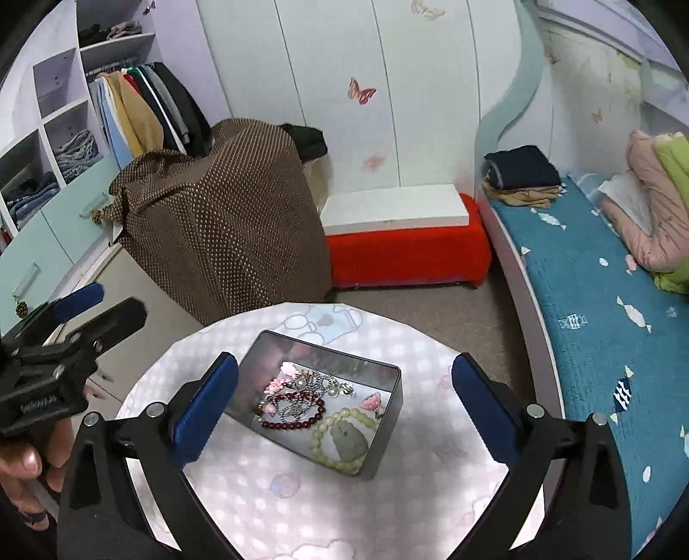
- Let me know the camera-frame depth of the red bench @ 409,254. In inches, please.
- Roughly 42.3in.
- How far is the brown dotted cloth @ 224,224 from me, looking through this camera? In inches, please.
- Roughly 22.8in.
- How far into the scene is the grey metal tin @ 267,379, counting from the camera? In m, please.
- Roughly 0.270m.
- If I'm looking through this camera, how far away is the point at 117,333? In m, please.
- Roughly 0.096m.
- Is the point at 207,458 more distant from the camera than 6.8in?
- Yes.
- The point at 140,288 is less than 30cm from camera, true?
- No.
